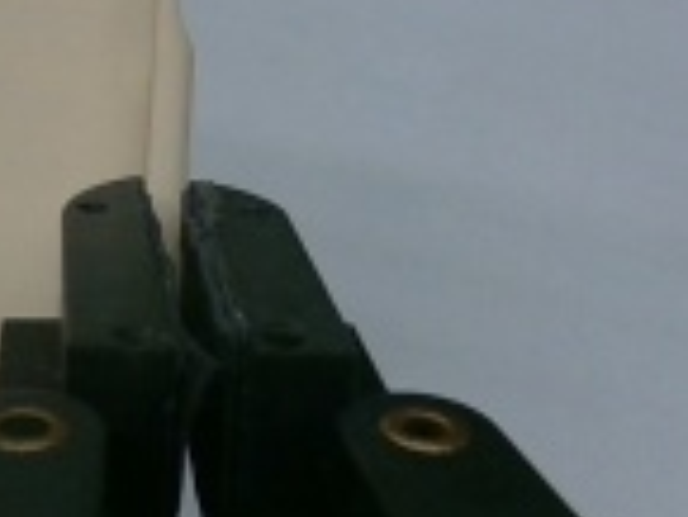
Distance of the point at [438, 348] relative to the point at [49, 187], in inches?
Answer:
6.0 inches
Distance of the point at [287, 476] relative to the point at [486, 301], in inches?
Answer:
7.1 inches
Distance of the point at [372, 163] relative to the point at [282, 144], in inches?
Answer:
1.0 inches
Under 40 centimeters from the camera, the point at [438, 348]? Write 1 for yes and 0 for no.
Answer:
1
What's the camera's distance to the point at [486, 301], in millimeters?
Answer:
254 millimeters.
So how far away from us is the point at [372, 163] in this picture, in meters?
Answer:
Maybe 0.285 meters.
